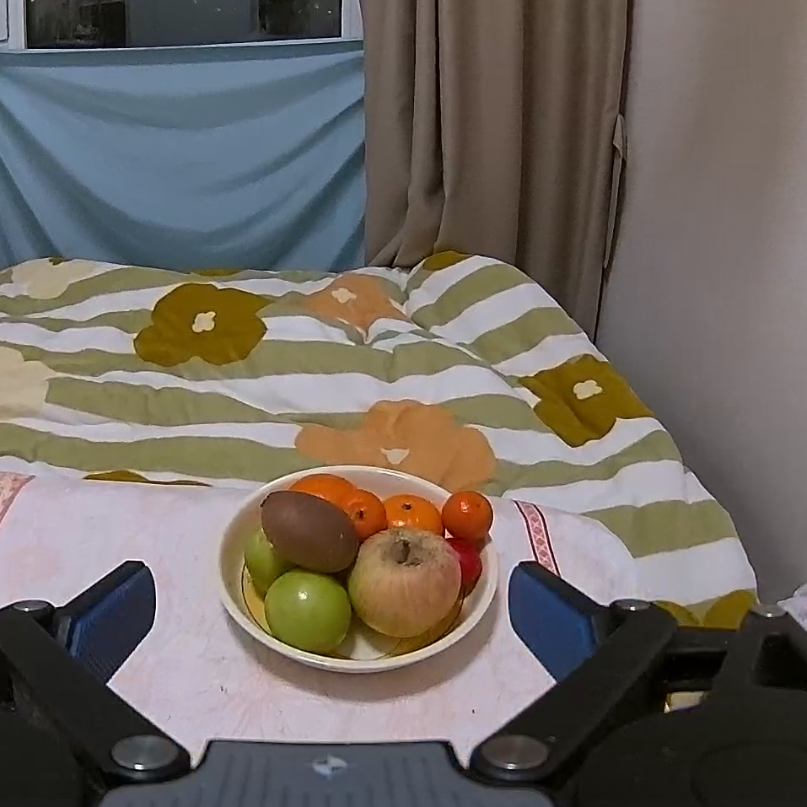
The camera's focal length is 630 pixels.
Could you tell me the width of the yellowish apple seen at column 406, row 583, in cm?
About 7.1 cm across.
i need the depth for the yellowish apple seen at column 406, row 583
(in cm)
37.0 cm from the camera.
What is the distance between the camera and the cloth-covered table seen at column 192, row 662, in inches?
Roughly 15.3 in from the viewpoint.
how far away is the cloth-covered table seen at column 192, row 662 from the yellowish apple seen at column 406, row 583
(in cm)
Close to 15.0 cm.
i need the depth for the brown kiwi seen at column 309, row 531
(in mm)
The brown kiwi seen at column 309, row 531 sits about 383 mm away.
